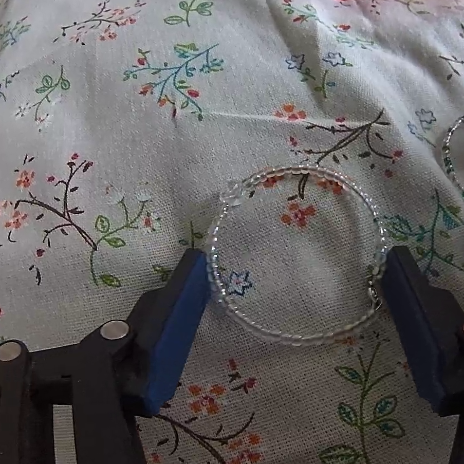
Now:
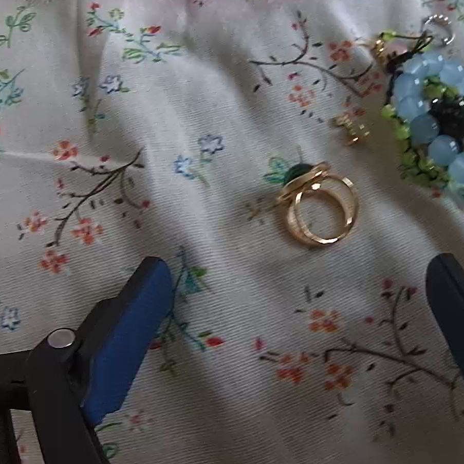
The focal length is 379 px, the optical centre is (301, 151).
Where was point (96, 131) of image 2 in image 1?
[326, 97]
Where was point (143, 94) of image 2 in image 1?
[365, 70]
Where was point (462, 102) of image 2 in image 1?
out of view
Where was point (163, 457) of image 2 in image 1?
hidden
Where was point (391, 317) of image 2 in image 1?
out of view
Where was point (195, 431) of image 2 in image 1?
out of view
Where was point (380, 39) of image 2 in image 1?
out of view
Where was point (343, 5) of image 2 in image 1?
out of view
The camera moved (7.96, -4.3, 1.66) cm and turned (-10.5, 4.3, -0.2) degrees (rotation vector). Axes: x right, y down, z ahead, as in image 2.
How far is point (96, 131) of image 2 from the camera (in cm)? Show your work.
In image 1: (326, 97)
Lens distortion: too large to triangulate
Estimated depth ≈ 13.4 cm
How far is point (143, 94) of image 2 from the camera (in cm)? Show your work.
In image 1: (365, 70)
Lens distortion: too large to triangulate
Estimated depth ≈ 14.2 cm
